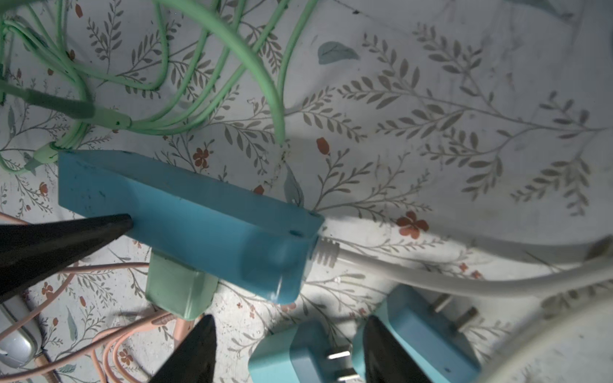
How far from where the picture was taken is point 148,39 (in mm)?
167

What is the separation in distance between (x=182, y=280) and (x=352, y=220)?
108 mm

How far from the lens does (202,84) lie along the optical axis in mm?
161

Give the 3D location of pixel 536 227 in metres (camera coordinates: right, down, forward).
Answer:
(0.110, 0.016, 0.125)

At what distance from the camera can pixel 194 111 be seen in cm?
16.4

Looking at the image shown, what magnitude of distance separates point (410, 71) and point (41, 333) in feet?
1.277

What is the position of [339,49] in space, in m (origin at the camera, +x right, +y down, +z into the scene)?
(0.018, -0.073, 0.138)

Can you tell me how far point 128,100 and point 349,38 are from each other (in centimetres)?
16.3

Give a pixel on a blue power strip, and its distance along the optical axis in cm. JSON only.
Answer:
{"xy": [188, 215], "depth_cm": 11.7}

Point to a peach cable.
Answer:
[111,267]

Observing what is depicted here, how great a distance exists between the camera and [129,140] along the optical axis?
0.181m

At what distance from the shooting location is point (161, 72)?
0.543 feet

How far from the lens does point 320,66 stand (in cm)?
14.1

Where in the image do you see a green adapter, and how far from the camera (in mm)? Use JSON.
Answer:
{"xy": [180, 291], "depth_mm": 146}

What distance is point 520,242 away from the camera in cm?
12.8

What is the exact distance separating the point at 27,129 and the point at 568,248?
393 mm

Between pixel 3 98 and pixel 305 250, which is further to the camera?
pixel 3 98

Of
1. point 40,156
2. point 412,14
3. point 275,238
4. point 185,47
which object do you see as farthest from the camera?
point 40,156

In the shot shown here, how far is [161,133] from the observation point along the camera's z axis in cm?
17.2

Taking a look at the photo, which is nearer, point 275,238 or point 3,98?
point 275,238
